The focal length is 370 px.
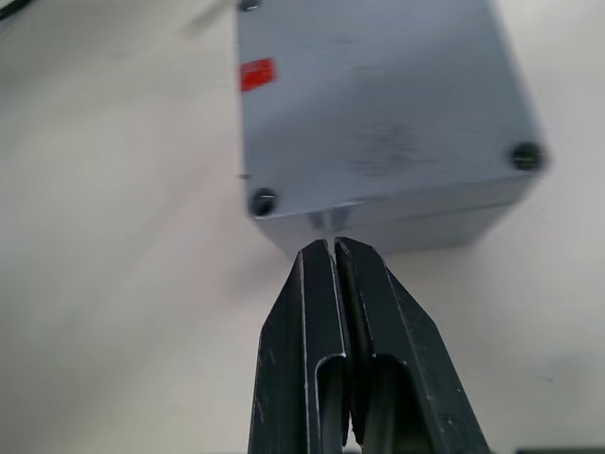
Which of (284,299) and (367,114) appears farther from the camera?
(367,114)

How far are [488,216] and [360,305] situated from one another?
64mm

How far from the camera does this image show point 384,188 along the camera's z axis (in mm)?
88

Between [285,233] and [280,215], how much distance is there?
0.043 feet

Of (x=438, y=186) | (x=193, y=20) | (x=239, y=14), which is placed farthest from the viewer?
(x=193, y=20)

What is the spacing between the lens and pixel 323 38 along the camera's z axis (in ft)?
0.35

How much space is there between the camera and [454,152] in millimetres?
89

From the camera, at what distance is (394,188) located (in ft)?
0.29

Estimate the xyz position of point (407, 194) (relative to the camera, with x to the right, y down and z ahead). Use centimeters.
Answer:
(2.5, -0.7, 8.8)

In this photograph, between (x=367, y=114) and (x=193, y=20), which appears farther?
(x=193, y=20)

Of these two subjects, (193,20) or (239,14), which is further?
(193,20)

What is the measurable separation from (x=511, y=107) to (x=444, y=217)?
0.03 m

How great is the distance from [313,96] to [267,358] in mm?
72

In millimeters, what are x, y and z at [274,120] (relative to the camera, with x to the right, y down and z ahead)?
(-8, -29, 104)

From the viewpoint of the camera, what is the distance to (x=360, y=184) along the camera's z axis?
9.0cm

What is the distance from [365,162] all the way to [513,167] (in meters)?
0.04

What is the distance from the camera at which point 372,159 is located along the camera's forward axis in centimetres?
9.2

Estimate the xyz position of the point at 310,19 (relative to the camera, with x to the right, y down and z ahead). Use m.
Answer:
(0.002, -0.062, 0.111)

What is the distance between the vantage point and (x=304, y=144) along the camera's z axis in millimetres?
99

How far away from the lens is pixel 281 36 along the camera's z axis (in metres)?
0.11

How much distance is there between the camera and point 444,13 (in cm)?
10.3

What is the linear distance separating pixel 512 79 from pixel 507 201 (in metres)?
0.03

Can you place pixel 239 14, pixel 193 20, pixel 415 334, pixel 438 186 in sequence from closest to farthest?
pixel 415 334 < pixel 438 186 < pixel 239 14 < pixel 193 20
